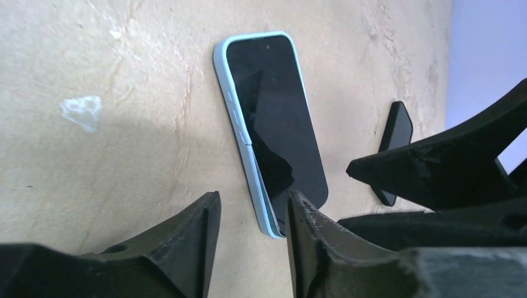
### How far are the fingers' ends from the light blue case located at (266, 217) (cm)? Just the number.
5.2

